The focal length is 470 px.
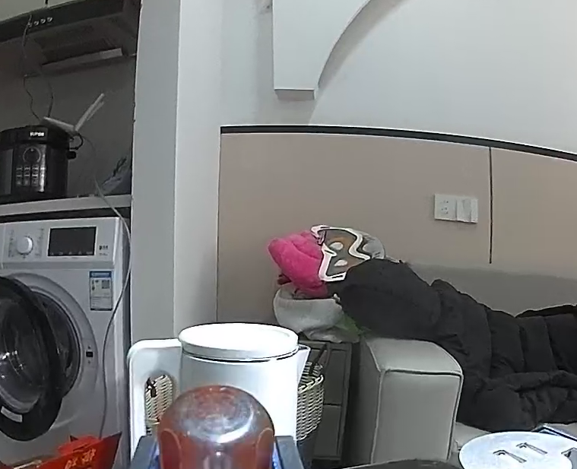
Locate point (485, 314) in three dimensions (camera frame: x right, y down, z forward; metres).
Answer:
(0.606, 0.216, 1.325)

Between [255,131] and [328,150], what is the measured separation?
0.281 metres

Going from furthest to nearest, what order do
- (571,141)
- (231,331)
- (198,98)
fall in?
(571,141) → (198,98) → (231,331)

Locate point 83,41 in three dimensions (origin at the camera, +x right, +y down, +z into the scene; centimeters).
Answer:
(-78.1, -82.2, 165.6)

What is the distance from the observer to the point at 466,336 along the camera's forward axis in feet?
3.684

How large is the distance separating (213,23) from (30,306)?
1.179 metres

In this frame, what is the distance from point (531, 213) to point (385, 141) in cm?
62.9

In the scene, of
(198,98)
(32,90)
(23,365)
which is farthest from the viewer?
(32,90)

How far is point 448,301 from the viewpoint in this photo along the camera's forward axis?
4.009 ft

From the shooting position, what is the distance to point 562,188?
1.650 meters

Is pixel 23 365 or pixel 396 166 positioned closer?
pixel 23 365

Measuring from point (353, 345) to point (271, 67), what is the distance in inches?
43.74

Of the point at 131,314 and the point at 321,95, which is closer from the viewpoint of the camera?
the point at 131,314

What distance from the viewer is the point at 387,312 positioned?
1170 millimetres

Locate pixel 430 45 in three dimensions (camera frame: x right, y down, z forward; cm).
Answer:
(59.0, -78.3, 174.4)

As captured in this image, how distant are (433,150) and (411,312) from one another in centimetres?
79.1

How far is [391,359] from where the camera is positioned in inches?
38.56

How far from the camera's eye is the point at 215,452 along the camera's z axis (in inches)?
3.62

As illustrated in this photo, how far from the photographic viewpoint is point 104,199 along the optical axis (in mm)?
1257

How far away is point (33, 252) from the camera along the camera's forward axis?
1.177 meters

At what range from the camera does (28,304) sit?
1.052m

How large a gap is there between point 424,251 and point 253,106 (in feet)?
2.751

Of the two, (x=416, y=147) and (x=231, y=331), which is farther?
(x=416, y=147)
